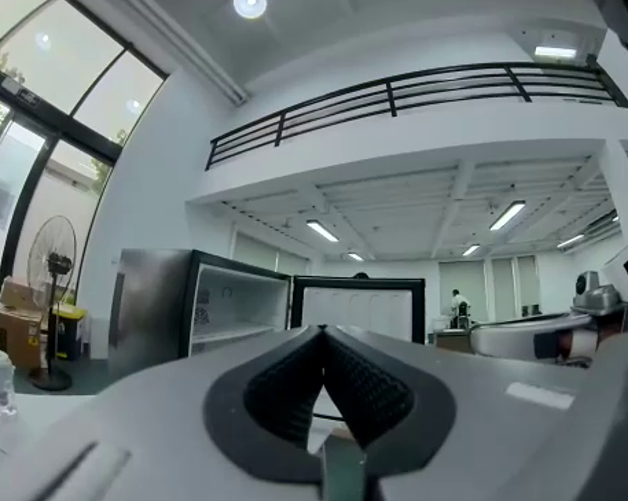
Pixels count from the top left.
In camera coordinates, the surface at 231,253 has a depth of 3.6 m.
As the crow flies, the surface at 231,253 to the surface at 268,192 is 1.4 m.
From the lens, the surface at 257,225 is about 4.1 m away.
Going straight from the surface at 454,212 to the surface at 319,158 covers 2.3 m.
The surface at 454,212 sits 2.8 m from the camera.
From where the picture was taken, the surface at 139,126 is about 2.0 m away.
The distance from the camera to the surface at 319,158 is 1.9 m.
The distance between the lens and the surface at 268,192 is 2.8 m.
